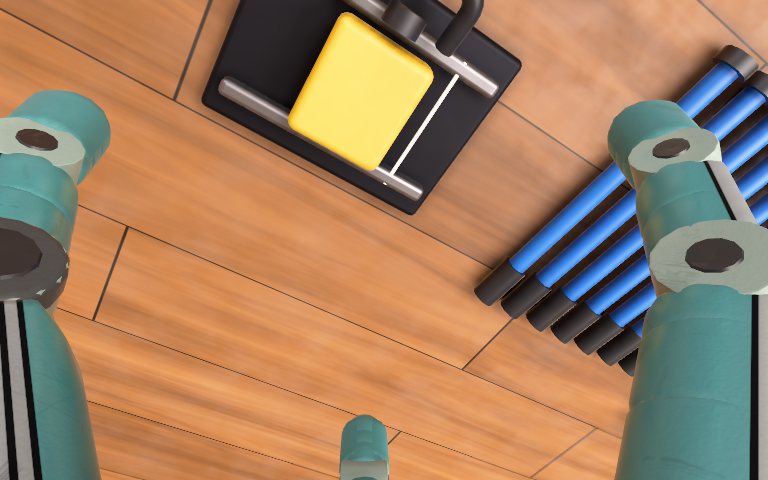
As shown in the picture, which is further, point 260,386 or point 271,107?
point 260,386

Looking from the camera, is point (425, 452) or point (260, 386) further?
point (425, 452)

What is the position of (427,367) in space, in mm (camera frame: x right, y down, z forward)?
(46, 134, 470)

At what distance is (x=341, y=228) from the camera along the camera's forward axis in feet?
1.238

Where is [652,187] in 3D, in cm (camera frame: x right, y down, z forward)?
(5.3, -1.0, 8.8)

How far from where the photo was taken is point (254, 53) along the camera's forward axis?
293mm

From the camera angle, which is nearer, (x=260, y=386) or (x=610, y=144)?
(x=610, y=144)

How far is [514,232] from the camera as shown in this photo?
385 mm

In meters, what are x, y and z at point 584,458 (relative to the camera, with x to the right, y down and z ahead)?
(0.255, 0.278, 0.568)

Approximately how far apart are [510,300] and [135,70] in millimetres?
348

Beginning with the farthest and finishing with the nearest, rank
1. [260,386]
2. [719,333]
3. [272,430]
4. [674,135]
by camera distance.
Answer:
[272,430], [260,386], [674,135], [719,333]

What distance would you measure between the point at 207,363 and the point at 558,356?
0.364m

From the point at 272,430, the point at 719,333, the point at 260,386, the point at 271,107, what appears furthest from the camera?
the point at 272,430

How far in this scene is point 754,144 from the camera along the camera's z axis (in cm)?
32.8

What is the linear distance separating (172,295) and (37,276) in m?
0.376

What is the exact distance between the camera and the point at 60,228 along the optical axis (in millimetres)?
77

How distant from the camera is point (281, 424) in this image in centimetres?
51.3

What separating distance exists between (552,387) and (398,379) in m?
0.172

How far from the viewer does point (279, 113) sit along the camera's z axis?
0.301m

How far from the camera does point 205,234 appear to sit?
37.6 cm

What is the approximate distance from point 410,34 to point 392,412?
15.94 inches

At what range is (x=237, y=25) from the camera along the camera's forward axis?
28.4 cm

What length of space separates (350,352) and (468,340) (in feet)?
0.395
